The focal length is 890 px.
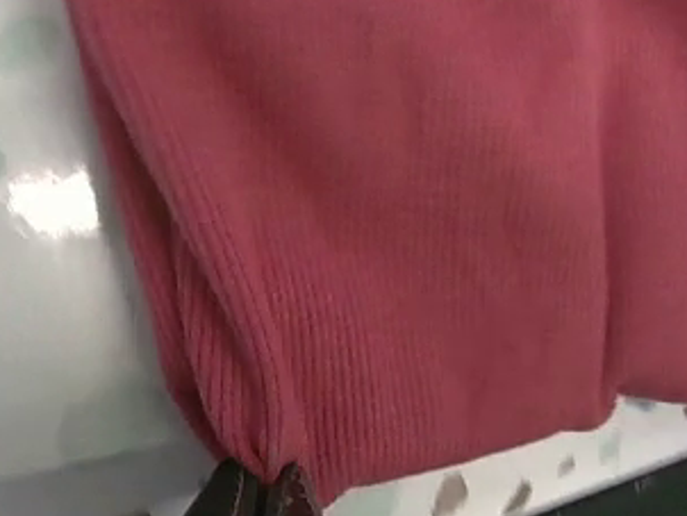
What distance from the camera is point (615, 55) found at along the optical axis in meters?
0.166

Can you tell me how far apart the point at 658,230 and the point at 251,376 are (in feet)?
0.285

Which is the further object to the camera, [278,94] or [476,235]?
[476,235]

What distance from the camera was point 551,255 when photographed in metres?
0.160

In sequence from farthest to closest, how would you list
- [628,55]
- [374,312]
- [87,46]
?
[628,55], [374,312], [87,46]

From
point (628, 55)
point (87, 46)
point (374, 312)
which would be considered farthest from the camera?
point (628, 55)

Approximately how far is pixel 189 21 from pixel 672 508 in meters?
0.177

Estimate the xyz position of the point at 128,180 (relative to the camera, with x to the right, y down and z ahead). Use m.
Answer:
(-0.032, -0.012, 0.134)

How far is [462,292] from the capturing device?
0.155 m

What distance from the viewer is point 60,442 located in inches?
5.63

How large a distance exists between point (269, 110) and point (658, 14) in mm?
79

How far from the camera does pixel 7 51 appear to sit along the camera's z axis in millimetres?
126

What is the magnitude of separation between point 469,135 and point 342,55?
0.085 ft

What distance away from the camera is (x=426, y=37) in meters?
0.141

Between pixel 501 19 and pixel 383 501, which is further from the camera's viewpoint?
pixel 383 501

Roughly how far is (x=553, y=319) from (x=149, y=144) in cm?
8.1

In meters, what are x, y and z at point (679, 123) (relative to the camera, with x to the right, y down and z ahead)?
(0.064, -0.025, 0.173)

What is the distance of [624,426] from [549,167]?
0.286 feet

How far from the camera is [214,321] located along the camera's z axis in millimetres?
135

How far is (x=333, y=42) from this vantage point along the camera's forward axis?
13.4 cm

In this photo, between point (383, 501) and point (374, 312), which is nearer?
point (374, 312)

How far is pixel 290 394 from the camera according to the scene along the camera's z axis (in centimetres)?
13.7

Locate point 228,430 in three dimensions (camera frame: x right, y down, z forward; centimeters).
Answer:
(-1.8, 2.7, 13.4)
